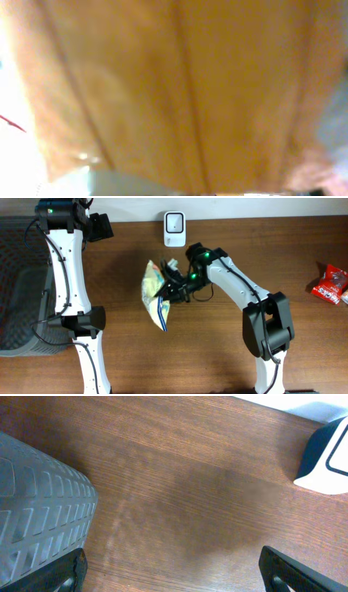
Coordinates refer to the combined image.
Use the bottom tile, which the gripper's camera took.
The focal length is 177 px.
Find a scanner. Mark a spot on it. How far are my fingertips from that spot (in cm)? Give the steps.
Where the fingertips would meet: at (172, 557), depth ≈ 9.5 cm
Scanner: at (326, 456), depth ≈ 29.6 cm
Forward = object depth - fingertip depth = 29.6 - 9.5 = 20.1 cm
Right of the fingertips ≈ 26.0 cm
Down from the fingertips ≈ -9.8 cm
Total distance = sqrt(forward^2 + right^2 + down^2) = sqrt(20.1^2 + 26.0^2 + (-9.8)^2) = 34.3 cm
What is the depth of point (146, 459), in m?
0.36
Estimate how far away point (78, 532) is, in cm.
27.3
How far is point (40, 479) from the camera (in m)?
0.16
